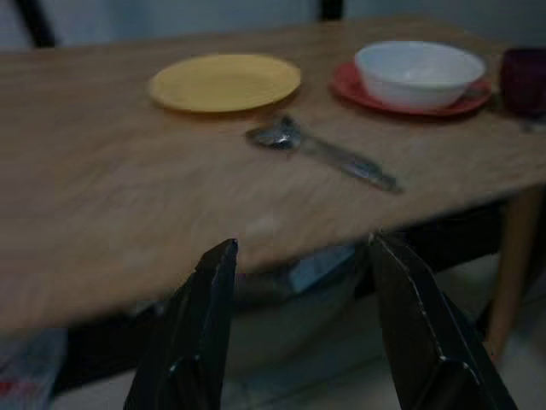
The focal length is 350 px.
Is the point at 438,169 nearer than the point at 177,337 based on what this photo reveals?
No

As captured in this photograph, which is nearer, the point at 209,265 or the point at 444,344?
the point at 444,344

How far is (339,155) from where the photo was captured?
1.129 feet

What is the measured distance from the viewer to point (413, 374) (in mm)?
75

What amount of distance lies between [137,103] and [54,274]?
0.28 m

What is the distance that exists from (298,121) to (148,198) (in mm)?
192

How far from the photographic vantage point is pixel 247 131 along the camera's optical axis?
1.269ft

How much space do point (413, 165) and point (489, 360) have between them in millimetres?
284

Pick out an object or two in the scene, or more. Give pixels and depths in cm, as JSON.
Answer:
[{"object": "metal spoon", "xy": [315, 147], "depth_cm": 35.9}]

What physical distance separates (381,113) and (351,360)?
2.156 feet

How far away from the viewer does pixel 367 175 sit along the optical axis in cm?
31.5

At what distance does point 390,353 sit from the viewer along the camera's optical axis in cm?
8.8

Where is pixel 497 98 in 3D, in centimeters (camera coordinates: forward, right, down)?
(43.2, 27.6, -13.1)

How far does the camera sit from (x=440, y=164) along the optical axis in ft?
1.07

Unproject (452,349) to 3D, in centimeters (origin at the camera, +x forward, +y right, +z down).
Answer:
(6.6, 3.3, 2.8)

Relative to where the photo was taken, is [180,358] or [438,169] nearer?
[180,358]

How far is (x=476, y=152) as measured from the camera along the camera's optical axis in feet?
1.11

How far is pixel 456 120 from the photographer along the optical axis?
39.2 centimetres
